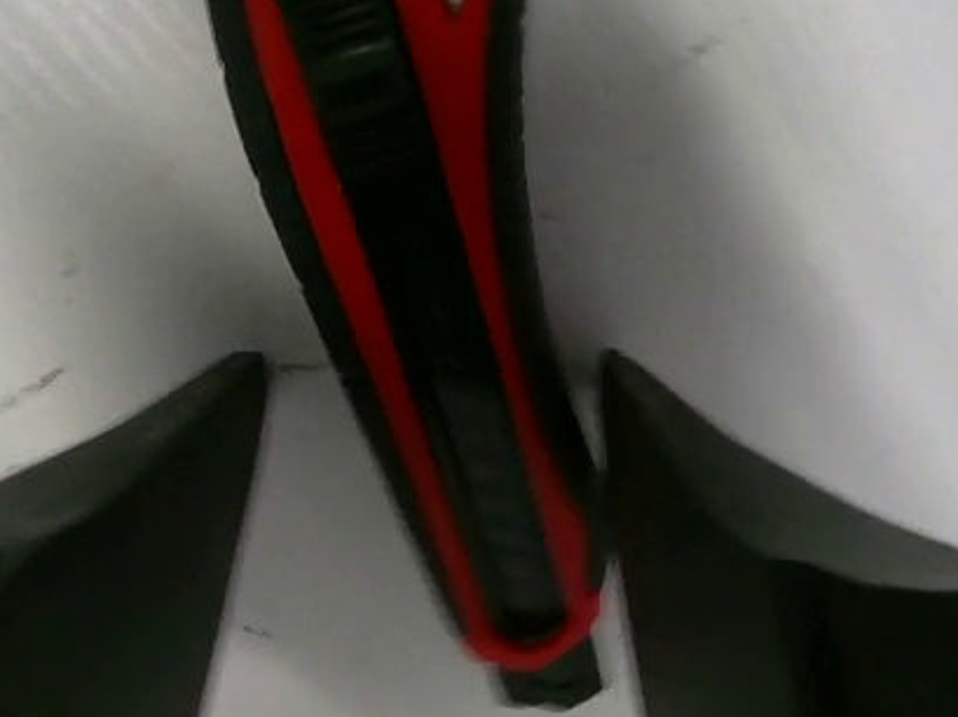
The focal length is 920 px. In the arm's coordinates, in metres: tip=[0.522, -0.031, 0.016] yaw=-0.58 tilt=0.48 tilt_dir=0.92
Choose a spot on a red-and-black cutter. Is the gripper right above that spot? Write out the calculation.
Red-and-black cutter: pixel (371, 62)
Spot straight below the gripper: (430, 376)
Error right in the picture ≈ -0.007 m
Error up in the picture ≈ 0.054 m
Picture right, in the arm's axes = (cos(yaw), sin(yaw)) = (cos(-0.58), sin(-0.58)) = (0.836, -0.548)
Picture up, in the arm's axes = (-sin(yaw), cos(yaw)) = (0.548, 0.836)
Move = error right × picture right + error up × picture up = -0.007 × (0.836, -0.548) + 0.054 × (0.548, 0.836) = (0.024, 0.049) m
New position = tip + move = (0.522, -0.031) + (0.024, 0.049) = (0.546, 0.018) m
Distance to move = √(0.024² + 0.049²) = 0.055 m
Lined up (within 0.02 m)? 0.055 ≥ 0.02, so no
